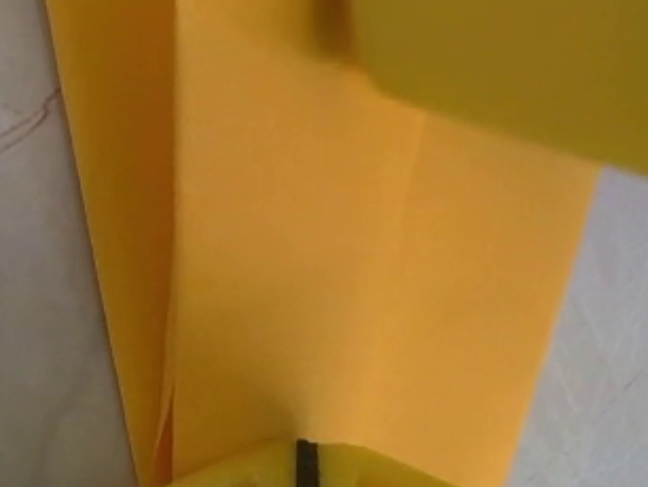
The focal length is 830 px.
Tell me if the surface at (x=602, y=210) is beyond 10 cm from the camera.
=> yep
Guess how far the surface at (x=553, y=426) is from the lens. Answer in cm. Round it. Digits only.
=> 14
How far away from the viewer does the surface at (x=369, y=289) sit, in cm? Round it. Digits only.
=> 10
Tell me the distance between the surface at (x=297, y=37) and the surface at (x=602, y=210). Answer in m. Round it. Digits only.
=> 0.08
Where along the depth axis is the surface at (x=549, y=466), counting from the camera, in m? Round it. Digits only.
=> 0.14
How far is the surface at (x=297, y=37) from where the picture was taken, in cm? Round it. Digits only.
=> 9
